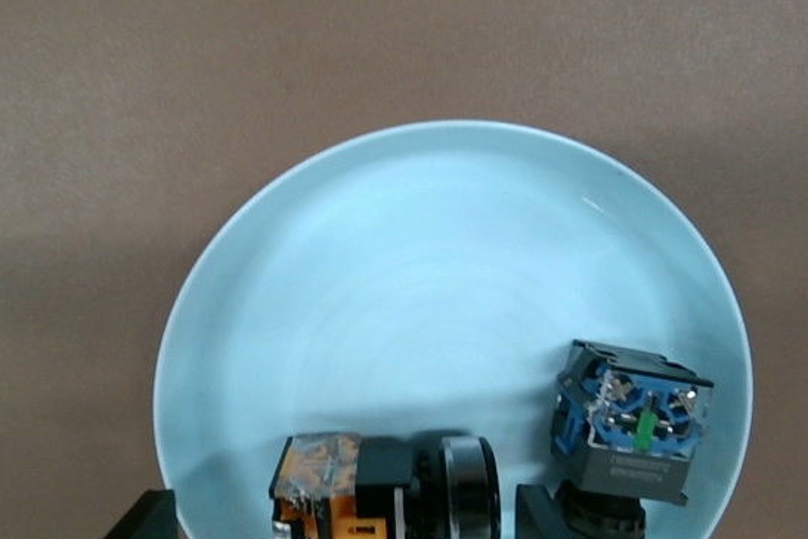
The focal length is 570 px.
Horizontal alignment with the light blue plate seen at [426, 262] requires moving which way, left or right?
Right.

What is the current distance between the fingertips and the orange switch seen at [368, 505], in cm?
Approx. 0.6 centimetres.

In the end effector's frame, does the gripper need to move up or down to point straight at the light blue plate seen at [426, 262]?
Up.

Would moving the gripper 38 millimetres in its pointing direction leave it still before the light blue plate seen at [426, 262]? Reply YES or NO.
NO.

